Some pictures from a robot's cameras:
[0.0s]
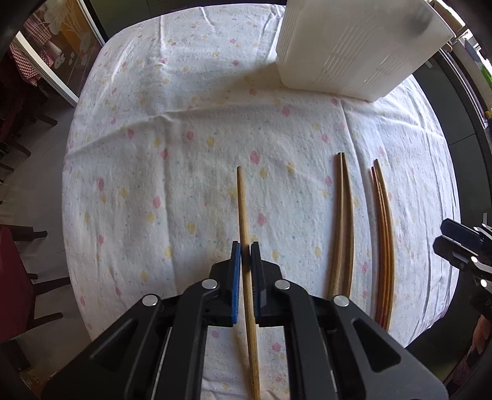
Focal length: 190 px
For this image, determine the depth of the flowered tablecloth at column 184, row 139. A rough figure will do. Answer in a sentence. From where the picture was taken, the flowered tablecloth at column 184, row 139 is about 15 centimeters away.
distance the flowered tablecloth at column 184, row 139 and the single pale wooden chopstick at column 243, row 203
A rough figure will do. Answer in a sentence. Taking depth into account, the flowered tablecloth at column 184, row 139 and the single pale wooden chopstick at column 243, row 203 are 7 centimeters apart.
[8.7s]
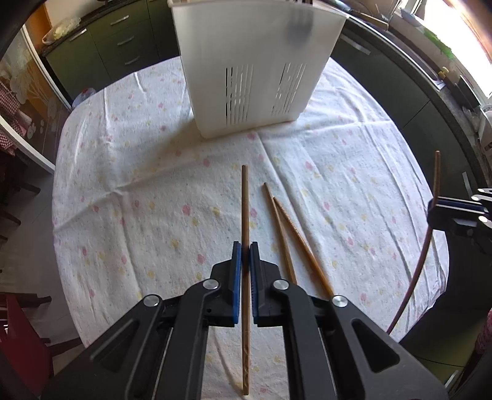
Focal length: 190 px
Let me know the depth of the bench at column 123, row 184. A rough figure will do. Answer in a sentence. The depth of the bench at column 123, row 184 is 19 centimeters.
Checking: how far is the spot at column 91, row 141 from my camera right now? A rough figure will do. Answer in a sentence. The range from the camera to the spot at column 91, row 141 is 20 centimeters.
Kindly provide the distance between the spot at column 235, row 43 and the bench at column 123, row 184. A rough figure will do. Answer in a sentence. The segment joining the spot at column 235, row 43 and the bench at column 123, row 184 has a length of 18 centimeters.
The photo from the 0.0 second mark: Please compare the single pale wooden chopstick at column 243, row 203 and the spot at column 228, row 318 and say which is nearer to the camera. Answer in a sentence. The single pale wooden chopstick at column 243, row 203 and the spot at column 228, row 318 differ in depth, and the closer of them is the spot at column 228, row 318.
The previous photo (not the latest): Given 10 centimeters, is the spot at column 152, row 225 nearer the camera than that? No
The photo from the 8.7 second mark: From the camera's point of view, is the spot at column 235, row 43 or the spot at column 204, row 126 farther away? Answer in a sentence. Of the spot at column 204, row 126 and the spot at column 235, row 43, the one with the larger depth is the spot at column 204, row 126.
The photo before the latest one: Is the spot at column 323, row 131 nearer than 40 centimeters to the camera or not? Yes
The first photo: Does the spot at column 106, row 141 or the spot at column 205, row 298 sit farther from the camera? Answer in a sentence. Of the spot at column 106, row 141 and the spot at column 205, row 298, the camera is farther from the spot at column 106, row 141.
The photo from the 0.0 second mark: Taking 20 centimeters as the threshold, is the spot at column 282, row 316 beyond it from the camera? No
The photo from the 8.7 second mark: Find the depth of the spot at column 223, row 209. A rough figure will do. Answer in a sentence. From where the picture was taken, the spot at column 223, row 209 is about 19 centimeters away.
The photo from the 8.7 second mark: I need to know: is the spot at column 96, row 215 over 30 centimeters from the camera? No
